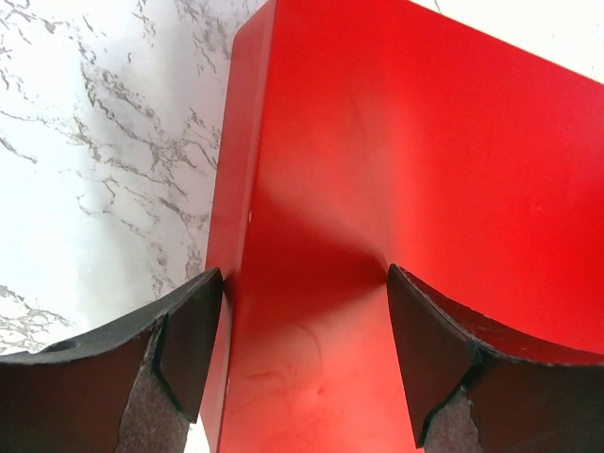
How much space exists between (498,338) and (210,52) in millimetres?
162

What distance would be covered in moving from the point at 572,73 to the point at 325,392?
0.183m

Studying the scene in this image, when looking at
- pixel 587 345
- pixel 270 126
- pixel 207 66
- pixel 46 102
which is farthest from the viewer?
pixel 587 345

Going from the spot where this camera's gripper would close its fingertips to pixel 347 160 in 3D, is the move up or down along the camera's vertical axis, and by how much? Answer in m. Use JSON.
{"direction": "up", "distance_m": 0.043}

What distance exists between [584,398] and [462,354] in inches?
1.19

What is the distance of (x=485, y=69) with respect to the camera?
153 millimetres

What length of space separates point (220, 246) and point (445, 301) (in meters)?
0.096

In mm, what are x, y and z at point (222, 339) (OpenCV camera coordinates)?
(-33, 43, 143)

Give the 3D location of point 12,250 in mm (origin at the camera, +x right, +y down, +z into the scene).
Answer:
(-121, 9, 151)

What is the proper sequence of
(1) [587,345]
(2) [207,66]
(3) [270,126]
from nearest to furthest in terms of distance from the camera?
1. (3) [270,126]
2. (2) [207,66]
3. (1) [587,345]

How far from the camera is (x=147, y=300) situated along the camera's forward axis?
0.179 m

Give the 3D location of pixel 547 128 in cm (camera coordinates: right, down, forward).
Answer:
(11.2, -4.6, 17.0)

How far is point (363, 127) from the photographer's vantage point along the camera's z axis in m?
0.137

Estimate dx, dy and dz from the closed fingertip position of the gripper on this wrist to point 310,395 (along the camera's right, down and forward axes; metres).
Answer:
(0.003, 0.050, 0.001)

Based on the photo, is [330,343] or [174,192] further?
[174,192]

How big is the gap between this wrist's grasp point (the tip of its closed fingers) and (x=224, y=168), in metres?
0.061

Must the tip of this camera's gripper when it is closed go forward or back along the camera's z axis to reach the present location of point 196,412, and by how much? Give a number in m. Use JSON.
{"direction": "back", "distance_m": 0.035}

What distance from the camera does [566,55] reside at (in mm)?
276

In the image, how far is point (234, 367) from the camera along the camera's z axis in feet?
0.445

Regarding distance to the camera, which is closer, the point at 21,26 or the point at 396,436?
the point at 21,26

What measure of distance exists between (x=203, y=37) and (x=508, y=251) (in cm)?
17.2

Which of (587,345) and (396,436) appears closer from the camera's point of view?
(396,436)

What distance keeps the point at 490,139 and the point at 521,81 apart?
3.0cm

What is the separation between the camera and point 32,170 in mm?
148

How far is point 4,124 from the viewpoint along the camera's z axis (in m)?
0.141

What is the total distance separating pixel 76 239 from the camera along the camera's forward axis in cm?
16.0

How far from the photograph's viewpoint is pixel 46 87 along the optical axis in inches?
5.70
